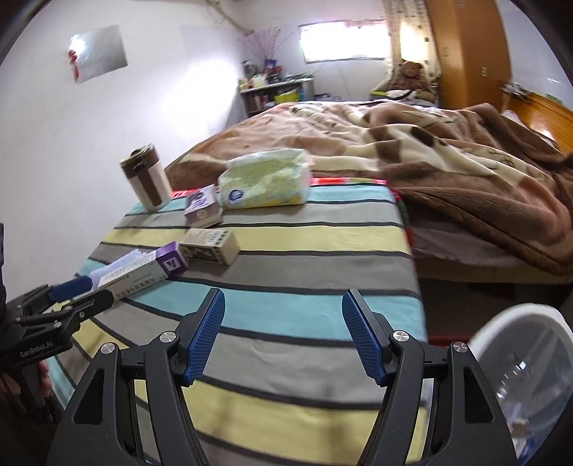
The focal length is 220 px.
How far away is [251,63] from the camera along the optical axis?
1950mm

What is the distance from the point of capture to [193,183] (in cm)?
55.8

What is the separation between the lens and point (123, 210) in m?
1.093

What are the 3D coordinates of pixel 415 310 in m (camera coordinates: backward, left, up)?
(-0.161, -0.118, -0.064)

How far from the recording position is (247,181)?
0.331m

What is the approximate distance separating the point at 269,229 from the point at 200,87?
1860mm

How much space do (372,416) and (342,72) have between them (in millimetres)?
2688

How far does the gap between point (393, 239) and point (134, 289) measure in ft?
1.076

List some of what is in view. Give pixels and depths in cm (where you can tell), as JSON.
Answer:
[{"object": "pale green tissue pack", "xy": [266, 179], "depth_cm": 31.5}, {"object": "white bin", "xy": [526, 380]}, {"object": "brown blanket", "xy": [429, 150], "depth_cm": 45.9}, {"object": "small purple box", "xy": [202, 206], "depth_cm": 30.3}]

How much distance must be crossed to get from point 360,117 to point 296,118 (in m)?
0.376

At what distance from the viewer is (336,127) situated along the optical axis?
76.9 cm

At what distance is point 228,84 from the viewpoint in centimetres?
178.8

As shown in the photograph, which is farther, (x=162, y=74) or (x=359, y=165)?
(x=162, y=74)

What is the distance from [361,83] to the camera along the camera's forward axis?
1.875m

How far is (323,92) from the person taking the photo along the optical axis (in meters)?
2.103

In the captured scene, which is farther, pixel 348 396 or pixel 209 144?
pixel 209 144

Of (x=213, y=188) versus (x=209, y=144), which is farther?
(x=209, y=144)

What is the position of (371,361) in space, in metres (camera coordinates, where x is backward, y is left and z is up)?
(-0.071, -0.035, -0.048)
